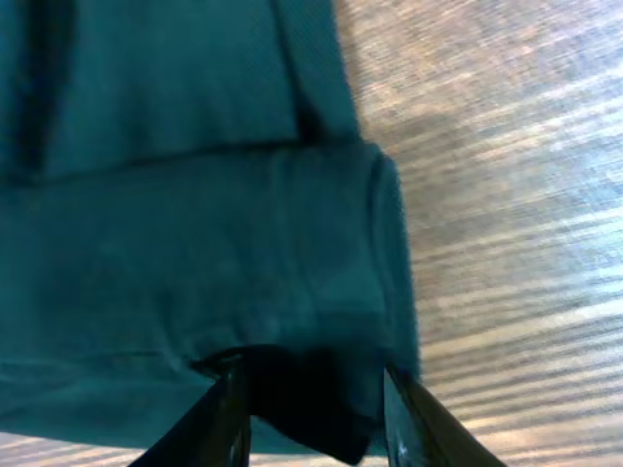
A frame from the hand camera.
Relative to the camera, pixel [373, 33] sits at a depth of 8.4 centimeters.
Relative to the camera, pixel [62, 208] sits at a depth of 11.2 centimeters.
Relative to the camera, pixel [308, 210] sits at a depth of 9.3 centimeters.
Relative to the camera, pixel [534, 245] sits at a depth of 9.1 centimeters.
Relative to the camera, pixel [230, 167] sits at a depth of 9.7 centimeters.
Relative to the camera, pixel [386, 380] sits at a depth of 9.3 centimeters.
